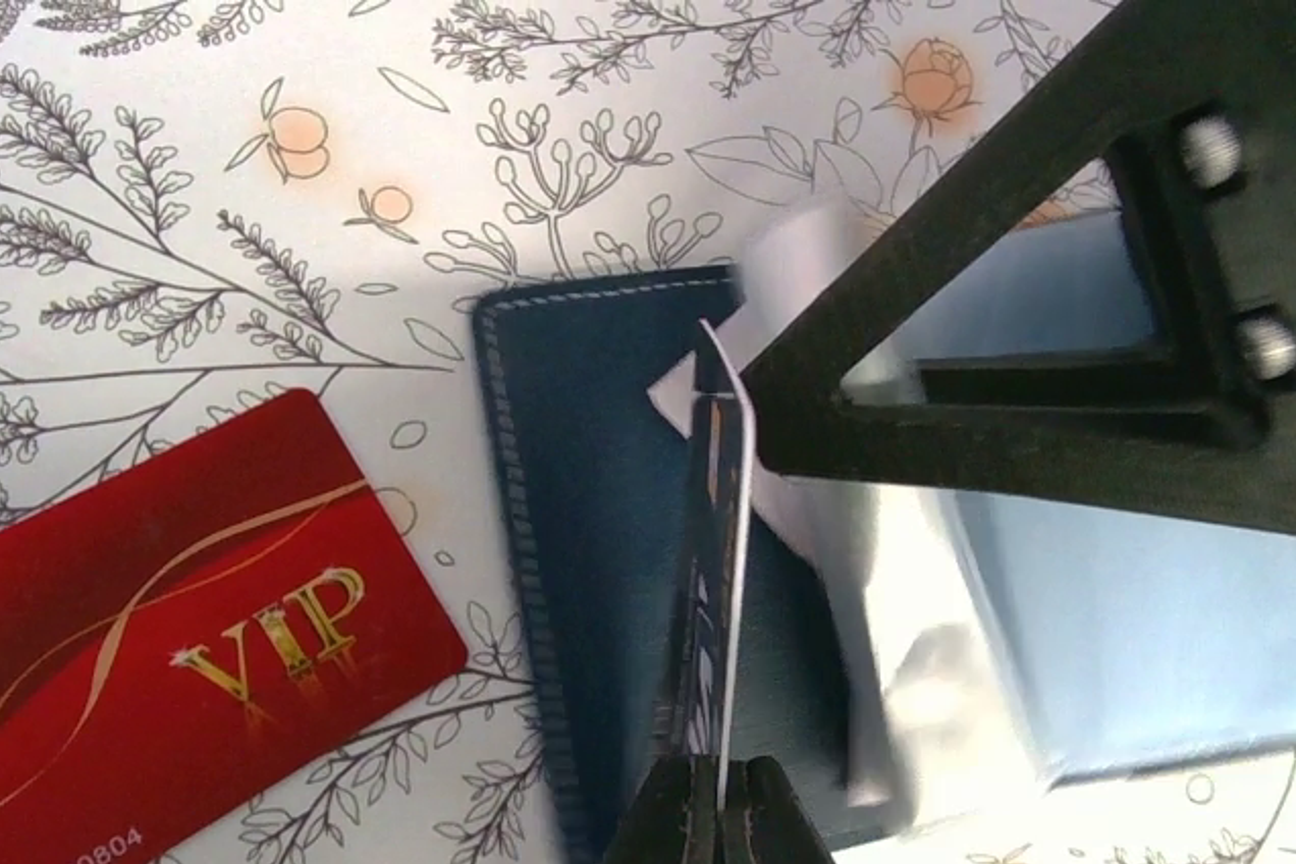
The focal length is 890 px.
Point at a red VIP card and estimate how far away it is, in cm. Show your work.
Location: (143, 653)
Edges: (9, 526), (193, 834)
Size in the image = √((193 - 9)² + (834 - 526)²) = 359 px
Real size ≈ 5.4 cm
Distance from the camera = focal length · real size / size in the image = 890 · 5.4 / 359 = 13.4 cm
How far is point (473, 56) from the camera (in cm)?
16.4
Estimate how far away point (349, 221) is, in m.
0.152
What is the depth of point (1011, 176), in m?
0.097
